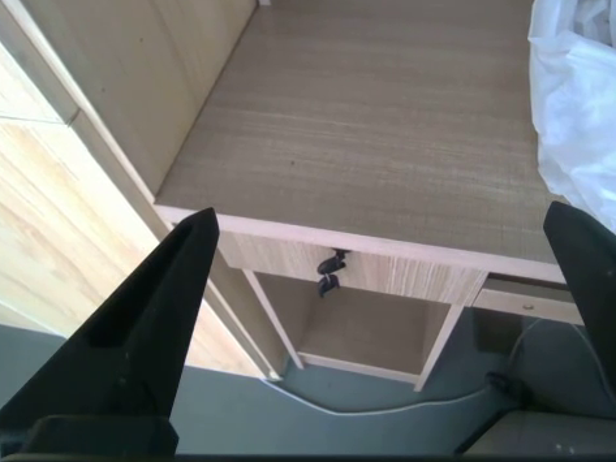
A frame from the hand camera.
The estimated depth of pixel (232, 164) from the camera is 0.431 m.
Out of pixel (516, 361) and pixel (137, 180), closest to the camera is pixel (137, 180).
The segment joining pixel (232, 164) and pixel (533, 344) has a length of 0.907 m.
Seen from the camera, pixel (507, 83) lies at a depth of 0.458 m.
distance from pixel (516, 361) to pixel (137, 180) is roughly 0.945 m
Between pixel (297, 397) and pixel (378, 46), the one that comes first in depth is pixel (378, 46).
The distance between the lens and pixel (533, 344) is 0.992 m.
